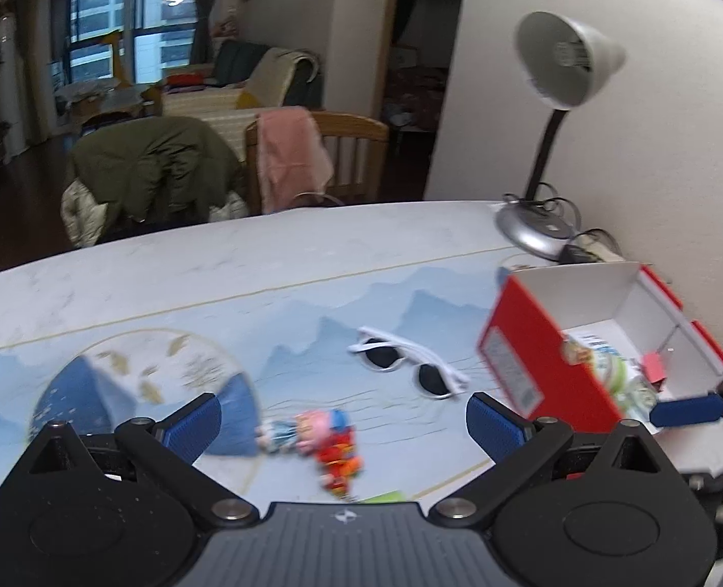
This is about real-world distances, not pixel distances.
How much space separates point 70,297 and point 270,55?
7.299ft

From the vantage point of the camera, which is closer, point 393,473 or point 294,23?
point 393,473

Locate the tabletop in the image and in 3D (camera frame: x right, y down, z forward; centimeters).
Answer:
(196, 266), at (-22.5, -3.8, 48.7)

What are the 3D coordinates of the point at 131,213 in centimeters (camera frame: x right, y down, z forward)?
(-75.5, -27.0, 108.1)

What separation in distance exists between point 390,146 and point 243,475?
347.2 cm

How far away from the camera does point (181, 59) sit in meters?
3.62

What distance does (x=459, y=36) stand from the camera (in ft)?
3.24

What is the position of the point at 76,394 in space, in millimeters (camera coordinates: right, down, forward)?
(-294, 103, 303)

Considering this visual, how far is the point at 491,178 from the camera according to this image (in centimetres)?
105.8

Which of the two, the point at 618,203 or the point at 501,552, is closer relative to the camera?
the point at 501,552

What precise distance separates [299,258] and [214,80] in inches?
138.10

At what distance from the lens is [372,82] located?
2.00m

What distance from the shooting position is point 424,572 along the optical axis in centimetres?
4.4

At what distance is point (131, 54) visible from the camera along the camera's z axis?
128.60 inches

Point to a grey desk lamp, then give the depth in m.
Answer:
(535, 226), 0.655 m

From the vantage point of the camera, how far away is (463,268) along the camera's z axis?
566 mm

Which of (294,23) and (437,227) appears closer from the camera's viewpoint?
(437,227)

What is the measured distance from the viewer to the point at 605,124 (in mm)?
676

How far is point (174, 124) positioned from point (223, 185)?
0.865 ft
